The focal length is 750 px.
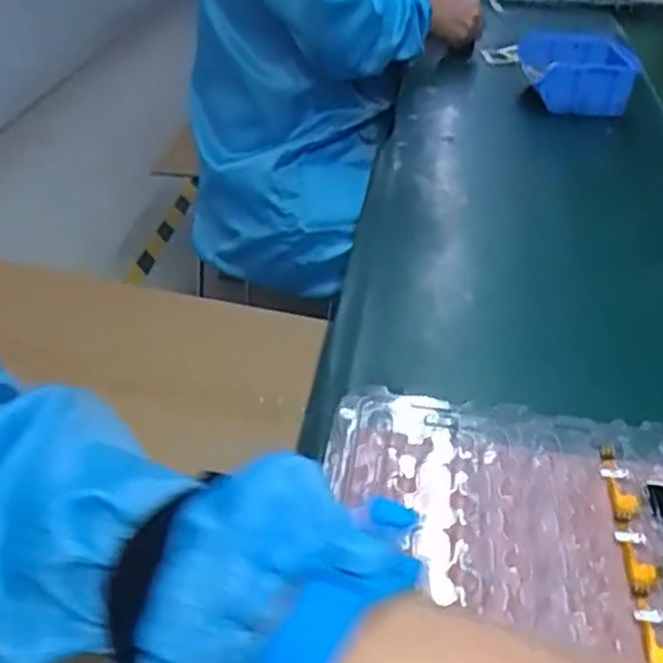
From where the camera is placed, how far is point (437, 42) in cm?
110.8

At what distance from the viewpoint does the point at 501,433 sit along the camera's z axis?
0.433 metres

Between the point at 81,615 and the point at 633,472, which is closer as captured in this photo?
the point at 81,615

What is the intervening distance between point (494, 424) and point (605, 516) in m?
0.080

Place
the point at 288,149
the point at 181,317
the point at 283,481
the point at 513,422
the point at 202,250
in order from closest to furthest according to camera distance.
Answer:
the point at 283,481
the point at 513,422
the point at 181,317
the point at 288,149
the point at 202,250

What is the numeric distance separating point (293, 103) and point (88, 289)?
16.42 inches

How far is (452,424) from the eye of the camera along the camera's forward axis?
1.427 feet

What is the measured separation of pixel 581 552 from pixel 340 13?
807 mm

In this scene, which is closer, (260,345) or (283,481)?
(283,481)

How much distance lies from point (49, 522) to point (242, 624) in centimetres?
8.0

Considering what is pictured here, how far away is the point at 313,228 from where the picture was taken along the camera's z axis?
1121mm

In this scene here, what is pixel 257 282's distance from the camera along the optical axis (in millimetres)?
1229

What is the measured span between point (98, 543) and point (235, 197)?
98.4 centimetres

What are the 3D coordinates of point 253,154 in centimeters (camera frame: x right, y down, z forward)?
(-12.0, -27.1, 115.5)

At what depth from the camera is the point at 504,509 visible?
396mm

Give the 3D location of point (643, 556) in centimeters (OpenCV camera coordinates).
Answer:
(15.9, 11.5, 37.4)

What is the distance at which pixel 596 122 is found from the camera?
99.1 centimetres

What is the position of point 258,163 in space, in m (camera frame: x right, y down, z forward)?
(-0.112, -0.256, 1.147)

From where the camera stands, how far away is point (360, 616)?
0.205 meters

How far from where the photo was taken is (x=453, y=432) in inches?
17.01

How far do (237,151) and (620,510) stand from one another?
3.026ft

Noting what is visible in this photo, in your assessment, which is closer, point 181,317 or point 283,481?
point 283,481

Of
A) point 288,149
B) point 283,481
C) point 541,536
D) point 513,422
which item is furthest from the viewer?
point 288,149
